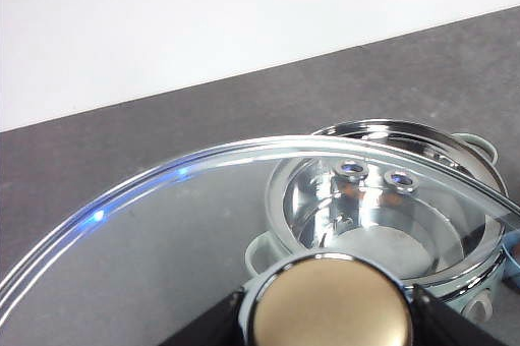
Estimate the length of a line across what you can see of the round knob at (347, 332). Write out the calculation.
True size ≈ 3.5 cm
Opposite edges: (251, 332), (411, 332)
Size in pixels = 411 - 251 = 160 px
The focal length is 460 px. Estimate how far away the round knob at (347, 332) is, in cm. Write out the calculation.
Depth = focal length · true size / size in pixels = 460 · 3.5 / 160 = 10.1 cm
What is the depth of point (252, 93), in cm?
83.4
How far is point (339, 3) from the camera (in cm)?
87.7
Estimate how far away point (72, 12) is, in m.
0.690
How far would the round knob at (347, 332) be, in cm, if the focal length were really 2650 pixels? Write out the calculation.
Depth = focal length · true size / size in pixels = 2650 · 3.5 / 160 = 58.0 cm
